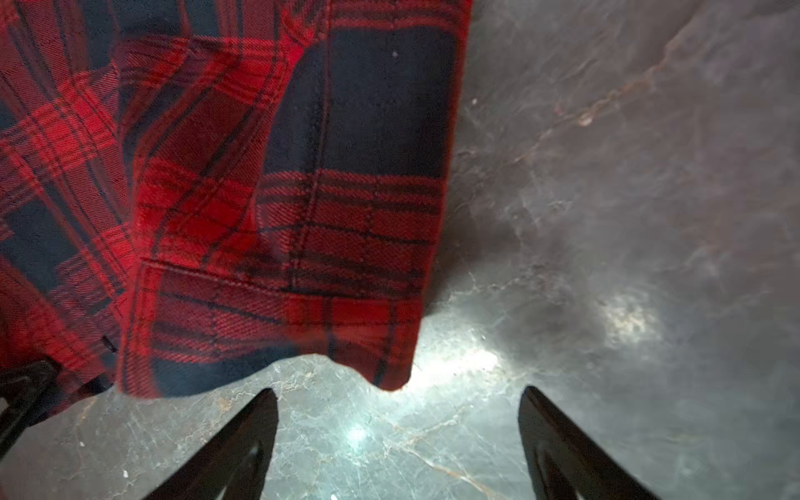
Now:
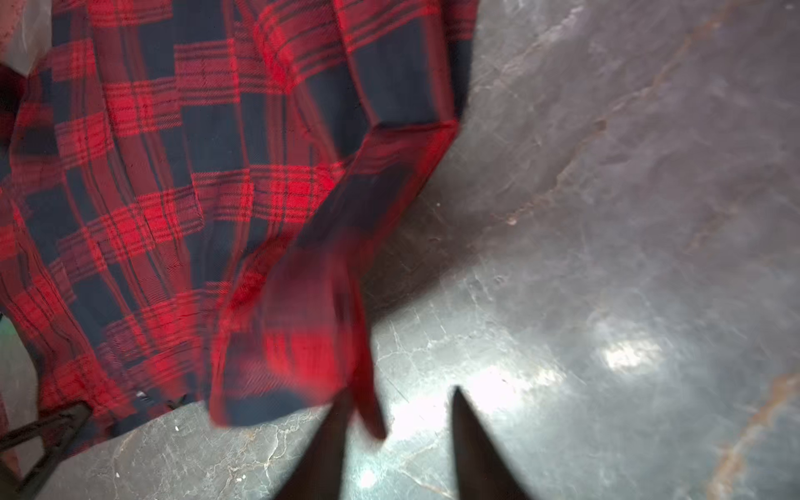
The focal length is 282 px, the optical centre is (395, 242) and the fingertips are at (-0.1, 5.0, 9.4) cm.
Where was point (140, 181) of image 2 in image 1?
[56, 64]
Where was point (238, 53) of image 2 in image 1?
out of view
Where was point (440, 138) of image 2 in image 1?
out of view
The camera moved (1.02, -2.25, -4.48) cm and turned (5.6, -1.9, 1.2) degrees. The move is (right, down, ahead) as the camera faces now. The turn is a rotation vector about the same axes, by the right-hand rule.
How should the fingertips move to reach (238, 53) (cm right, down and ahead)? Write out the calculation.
In image 1: out of view, so can't triangulate
Depth ≈ 18.6 cm
Right of the camera ≈ -10.3 cm
Down from the camera ≈ -11.7 cm
From the fingertips = (right, down, depth) - fingertips = (-10.3, -11.7, 18.6) - (-0.1, 5.0, 9.4) = (-10.2, -16.7, 9.2) cm
Is that point where the fingertips would close? no
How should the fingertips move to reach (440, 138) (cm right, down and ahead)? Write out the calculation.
In image 1: out of view, so can't triangulate
Depth ≈ 14.6 cm
Right of the camera ≈ 2.4 cm
Down from the camera ≈ -5.1 cm
From the fingertips = (right, down, depth) - fingertips = (2.4, -5.1, 14.6) - (-0.1, 5.0, 9.4) = (2.5, -10.1, 5.2) cm
Is that point where the fingertips would close? no
